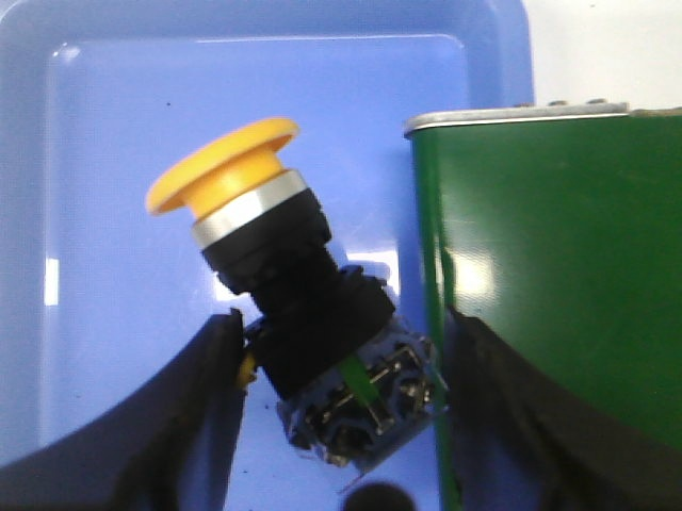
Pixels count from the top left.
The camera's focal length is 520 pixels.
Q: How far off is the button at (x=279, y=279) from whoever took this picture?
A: 11.3 cm, roughly.
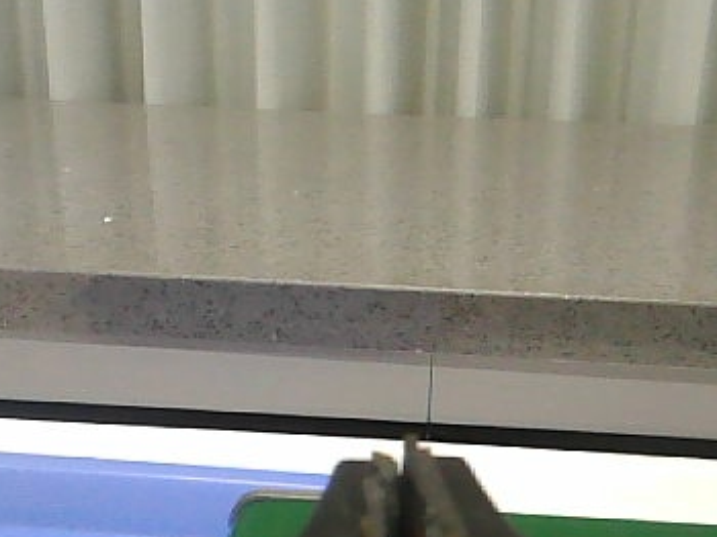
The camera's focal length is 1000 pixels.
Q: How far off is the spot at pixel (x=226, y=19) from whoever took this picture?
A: 114.2 cm, roughly.
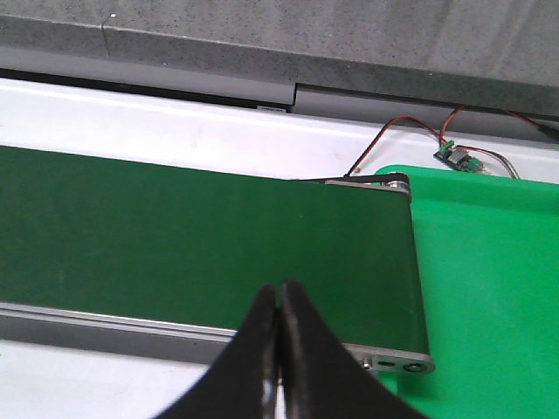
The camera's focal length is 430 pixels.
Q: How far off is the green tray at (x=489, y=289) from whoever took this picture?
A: 40.7 cm, roughly.
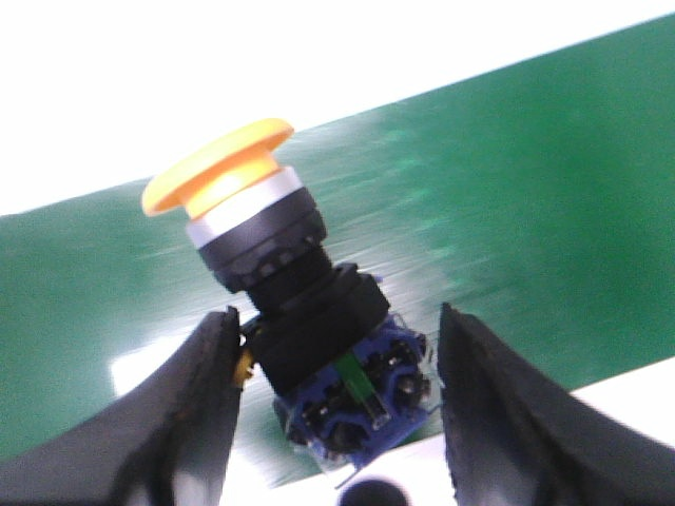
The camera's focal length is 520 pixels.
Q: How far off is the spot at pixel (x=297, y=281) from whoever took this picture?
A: 11.6 cm, roughly.
